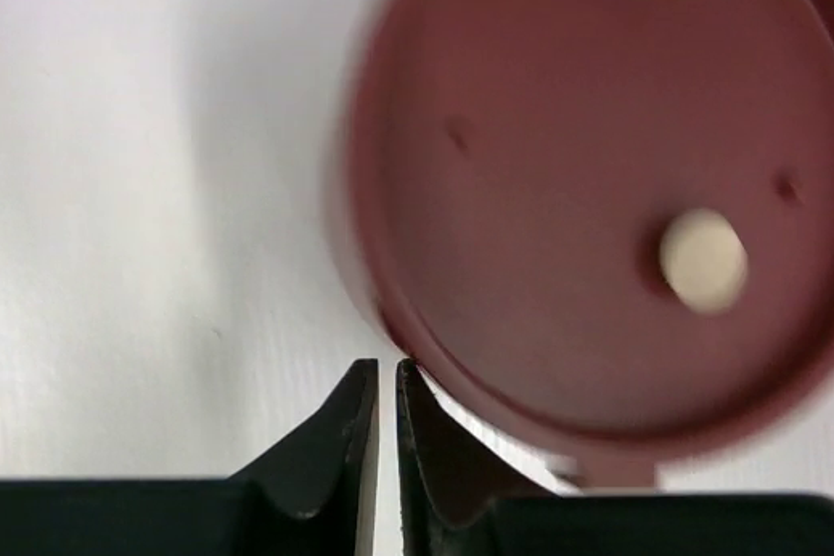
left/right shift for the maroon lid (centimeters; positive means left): -4.6
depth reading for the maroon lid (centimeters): 14.4
